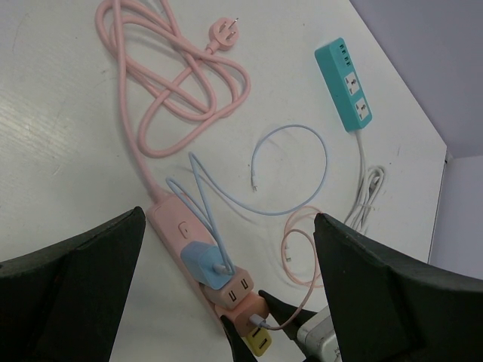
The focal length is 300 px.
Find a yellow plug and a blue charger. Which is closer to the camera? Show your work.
Yellow plug: at (259, 339), depth ~ 31.6 cm
Blue charger: at (333, 56), depth ~ 48.4 cm
Compare the depths: 31.6 < 48.4
Closer: yellow plug
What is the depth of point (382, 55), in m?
0.634
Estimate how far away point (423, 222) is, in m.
0.729
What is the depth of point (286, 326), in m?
0.279
